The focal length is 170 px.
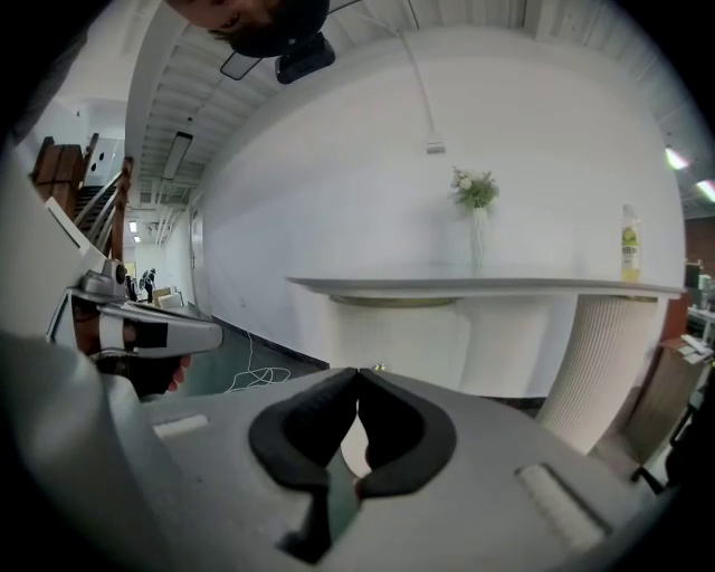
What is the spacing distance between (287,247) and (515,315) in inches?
52.99

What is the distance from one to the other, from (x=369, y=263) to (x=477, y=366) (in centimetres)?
74.0

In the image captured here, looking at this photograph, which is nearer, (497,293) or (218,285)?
(497,293)

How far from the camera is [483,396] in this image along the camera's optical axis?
65.8cm

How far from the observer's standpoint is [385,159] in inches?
29.38

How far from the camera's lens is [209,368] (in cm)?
112.5

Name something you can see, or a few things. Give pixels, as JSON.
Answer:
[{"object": "bottle", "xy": [632, 240]}]

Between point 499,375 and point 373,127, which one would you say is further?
point 373,127

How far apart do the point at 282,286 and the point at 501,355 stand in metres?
1.389

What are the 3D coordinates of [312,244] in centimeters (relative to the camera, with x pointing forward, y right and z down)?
(101.8, -28.6, -24.8)

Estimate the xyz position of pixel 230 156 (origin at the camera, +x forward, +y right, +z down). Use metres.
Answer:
(1.503, -1.574, -1.568)

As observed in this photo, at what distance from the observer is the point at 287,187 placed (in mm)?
1069

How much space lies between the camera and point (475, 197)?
1.621 ft

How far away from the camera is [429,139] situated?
0.621 m

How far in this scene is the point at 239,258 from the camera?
1.486 m

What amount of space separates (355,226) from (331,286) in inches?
28.16

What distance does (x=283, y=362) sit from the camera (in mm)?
1242
